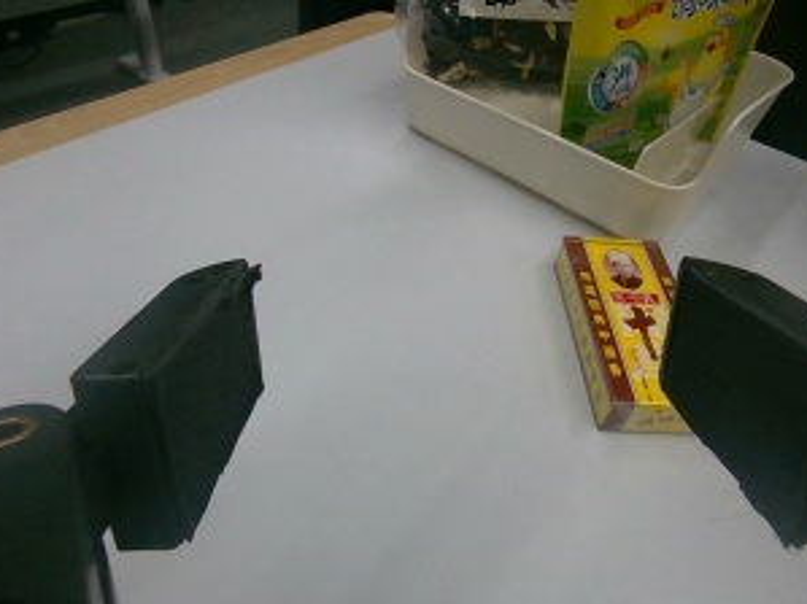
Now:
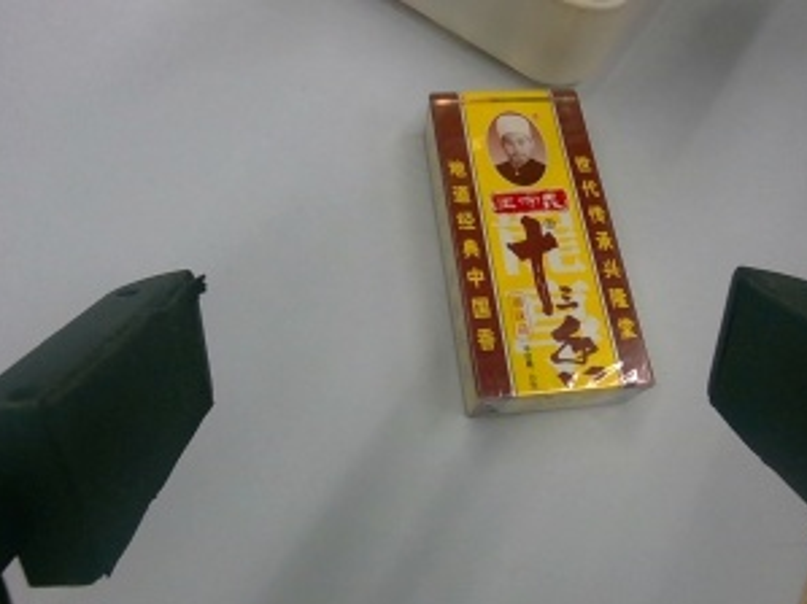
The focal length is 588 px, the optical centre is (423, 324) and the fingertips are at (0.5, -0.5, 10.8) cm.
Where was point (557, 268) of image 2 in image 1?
[657, 335]
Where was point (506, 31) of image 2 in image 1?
[608, 206]
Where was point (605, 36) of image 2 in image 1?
[680, 208]
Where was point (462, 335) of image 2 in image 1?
[596, 371]
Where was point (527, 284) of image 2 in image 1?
[638, 342]
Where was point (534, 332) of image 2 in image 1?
[646, 369]
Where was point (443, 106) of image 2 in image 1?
[573, 243]
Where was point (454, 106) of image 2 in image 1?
[580, 244]
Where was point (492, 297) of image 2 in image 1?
[616, 347]
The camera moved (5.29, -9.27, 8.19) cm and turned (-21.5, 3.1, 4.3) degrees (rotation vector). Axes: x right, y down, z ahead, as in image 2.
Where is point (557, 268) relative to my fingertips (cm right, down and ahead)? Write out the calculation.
Match in image 1: (657, 335)
Lens distortion: small
Corrected for the turn = (657, 335) rotated by (21.5, -3.1, -4.3) degrees = (627, 89)
Shift in y = 89 − 268 = -179 px
Pixels from centre = 89 − 324 = -235 px
Depth = (focal length × move down − pixels from centre × move ahead) ÷ shift = (588 × (-9.27) − (-235) × 8.19) ÷ (-179) = (-5450.76 − (-1924.65)) ÷ (-179) = -3526.11 ÷ (-179) = 19.7 cm
Right of the camera = (x − centre x) × depth ÷ focal length = (557 − 423) × 19.7 ÷ 588 = 4.5 cm
Down from the camera = (y − centre y) × depth ÷ focal length = (268 − 324) × 19.7 ÷ 588 = -1.9 cm
Offset = (right, down, depth) − fingertips = (4.5, -1.9, 19.7) − (0.5, -0.5, 10.8) = (4.0, -1.4, 8.9) cm
Would closing now pinch that exact spot? no
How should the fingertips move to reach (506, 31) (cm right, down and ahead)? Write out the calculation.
Match in image 1: (608, 206)
Lens distortion: small
Corrected for the turn = (608, 206) rotated by (21.5, -3.1, -4.3) degrees = (582, -67)
Shift in y = -67 − 31 = -98 px
Pixels from centre = -67 − 324 = -391 px
Depth = (focal length × move down − pixels from centre × move ahead) ÷ shift = (588 × (-9.27) − (-391) × 8.19) ÷ (-98) = (-5450.76 − (-3202.29)) ÷ (-98) = -2248.47 ÷ (-98) = 22.9 cm
Right of the camera = (x − centre x) × depth ÷ focal length = (506 − 423) × 22.9 ÷ 588 = 3.2 cm
Down from the camera = (y − centre y) × depth ÷ focal length = (31 − 324) × 22.9 ÷ 588 = -11.4 cm
Offset = (right, down, depth) − fingertips = (3.2, -11.4, 22.9) − (0.5, -0.5, 10.8) = (2.7, -10.9, 12.1) cm
Would closing now pinch that exact spot? no
